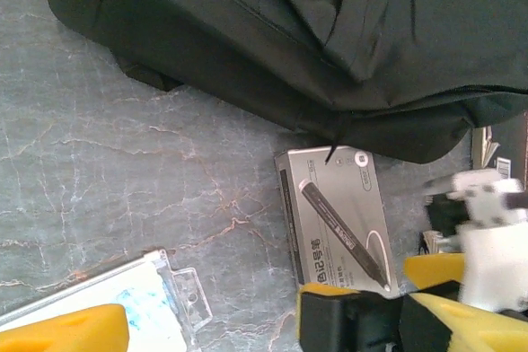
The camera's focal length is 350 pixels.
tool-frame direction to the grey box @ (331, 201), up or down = down
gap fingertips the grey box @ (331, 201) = 8.3 in
